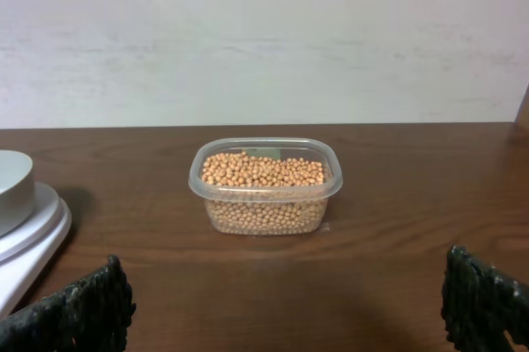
**Exercise: find the lateral displacement from the fingertips to the white scale @ (6,260). Tell me briefly.**
24.9 cm to the left, approximately.

